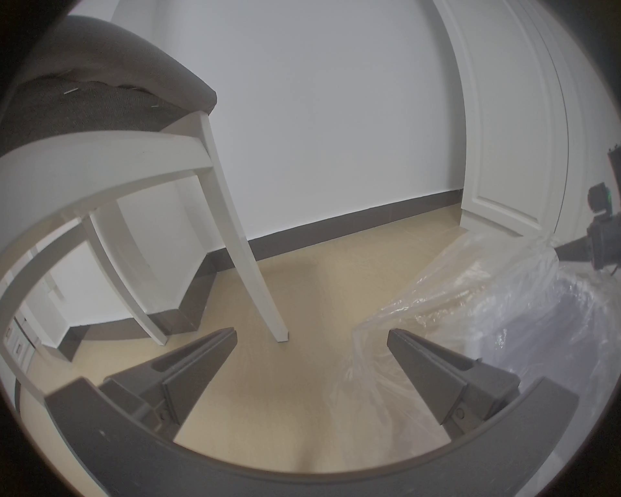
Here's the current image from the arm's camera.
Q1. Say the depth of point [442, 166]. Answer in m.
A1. 0.676

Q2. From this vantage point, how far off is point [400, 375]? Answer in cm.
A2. 22.5

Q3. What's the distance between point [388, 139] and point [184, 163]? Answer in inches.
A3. 28.3

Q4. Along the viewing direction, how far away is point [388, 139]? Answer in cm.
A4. 56.2

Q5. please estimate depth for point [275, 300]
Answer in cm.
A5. 45.5

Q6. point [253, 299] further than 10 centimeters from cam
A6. Yes.

